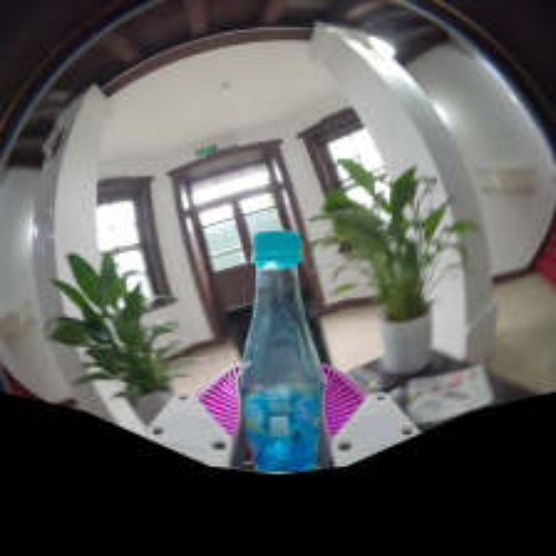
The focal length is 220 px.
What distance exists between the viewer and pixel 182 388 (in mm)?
2101

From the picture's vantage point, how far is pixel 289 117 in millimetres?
2868

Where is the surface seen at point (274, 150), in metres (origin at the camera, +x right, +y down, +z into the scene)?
(-0.084, -2.075, 3.125)

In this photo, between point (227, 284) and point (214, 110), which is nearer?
point (214, 110)

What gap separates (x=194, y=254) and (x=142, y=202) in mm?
1331

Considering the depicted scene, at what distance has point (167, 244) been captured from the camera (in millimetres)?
3162

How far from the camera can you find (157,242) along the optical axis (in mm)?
3085

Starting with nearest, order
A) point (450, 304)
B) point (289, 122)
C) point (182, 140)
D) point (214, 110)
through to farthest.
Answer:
point (450, 304) → point (214, 110) → point (182, 140) → point (289, 122)

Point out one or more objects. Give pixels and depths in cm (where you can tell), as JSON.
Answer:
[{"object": "blue cap", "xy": [279, 249]}, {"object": "water bottle", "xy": [276, 353]}, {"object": "bigger plant", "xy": [390, 229], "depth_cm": 44.9}, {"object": "worktop", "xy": [395, 381]}, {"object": "smaller window", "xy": [122, 242]}, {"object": "white pot", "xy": [403, 343], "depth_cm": 43.3}]

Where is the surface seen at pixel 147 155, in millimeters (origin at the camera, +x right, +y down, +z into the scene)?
(-2165, -2000, 2630)

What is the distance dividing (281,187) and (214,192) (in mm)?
1174

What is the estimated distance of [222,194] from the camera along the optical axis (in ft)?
11.478

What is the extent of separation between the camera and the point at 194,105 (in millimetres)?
1922

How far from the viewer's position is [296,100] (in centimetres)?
236.5

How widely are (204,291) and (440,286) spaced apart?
3179 millimetres

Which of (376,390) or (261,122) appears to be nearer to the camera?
(376,390)

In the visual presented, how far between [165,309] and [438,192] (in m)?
3.713

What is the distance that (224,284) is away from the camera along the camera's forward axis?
3.696m
